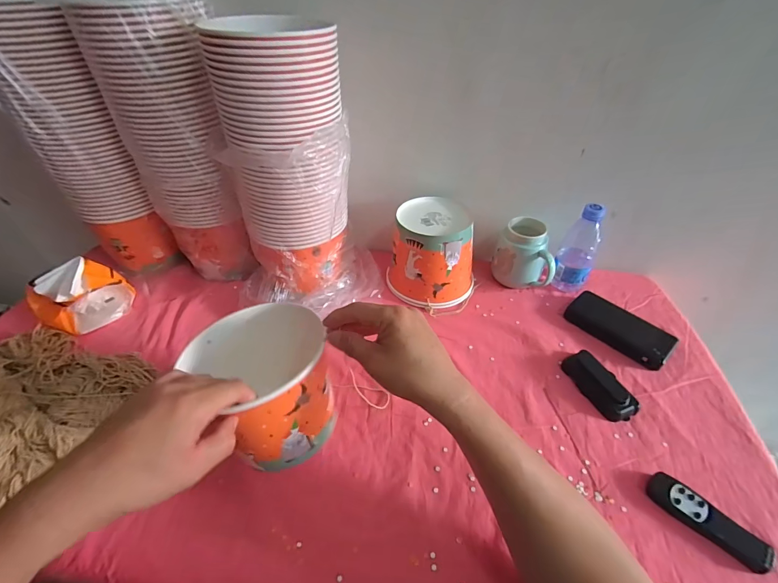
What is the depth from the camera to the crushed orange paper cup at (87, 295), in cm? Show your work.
Edge pixels: (37, 319), (121, 274)
Physical size across the view ~ 16.2 cm
Apparent size = sqrt((121 - 37)**2 + (319 - 274)**2) = 95 px
Focal length ~ 370 px
Distance = focal length * physical size / apparent size = 370 * 16.2 / 95 = 63.1 cm
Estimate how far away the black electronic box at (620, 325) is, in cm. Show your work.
Edge pixels: (570, 303), (668, 358)
Physical size across the view ~ 18.3 cm
Apparent size = sqrt((668 - 570)**2 + (358 - 303)**2) = 112 px
Distance = focal length * physical size / apparent size = 370 * 18.3 / 112 = 60.5 cm
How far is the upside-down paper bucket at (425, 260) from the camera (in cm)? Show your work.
Edge pixels: (430, 196), (430, 311)
Physical size across the view ~ 20.6 cm
Apparent size = 311 - 196 = 115 px
Distance = focal length * physical size / apparent size = 370 * 20.6 / 115 = 66.3 cm
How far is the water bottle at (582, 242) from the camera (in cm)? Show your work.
Edge pixels: (591, 203), (564, 292)
Physical size across the view ~ 16.2 cm
Apparent size = sqrt((591 - 564)**2 + (292 - 203)**2) = 93 px
Distance = focal length * physical size / apparent size = 370 * 16.2 / 93 = 64.5 cm
